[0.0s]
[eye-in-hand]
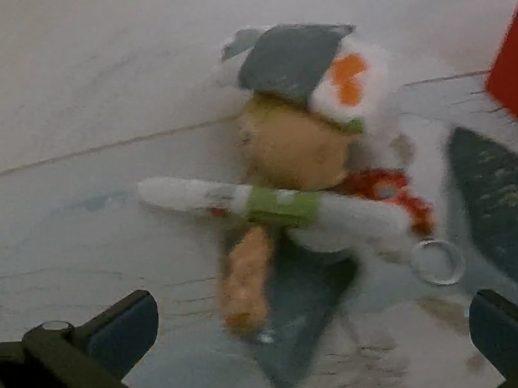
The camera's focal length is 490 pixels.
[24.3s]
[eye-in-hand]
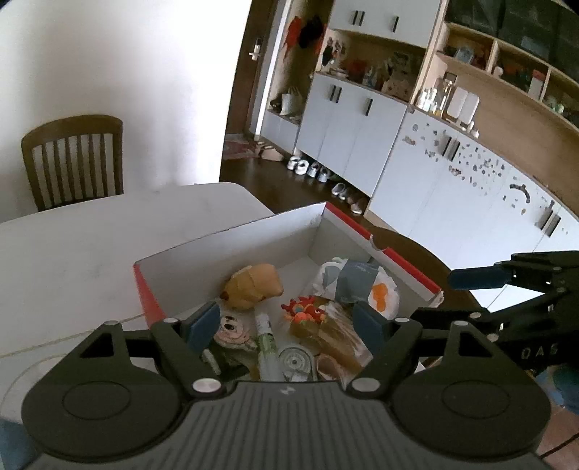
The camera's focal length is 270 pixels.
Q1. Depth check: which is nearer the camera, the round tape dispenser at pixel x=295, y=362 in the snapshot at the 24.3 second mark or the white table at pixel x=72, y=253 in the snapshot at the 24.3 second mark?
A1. Should be the round tape dispenser.

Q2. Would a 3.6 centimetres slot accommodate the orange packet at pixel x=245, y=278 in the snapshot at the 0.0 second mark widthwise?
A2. yes

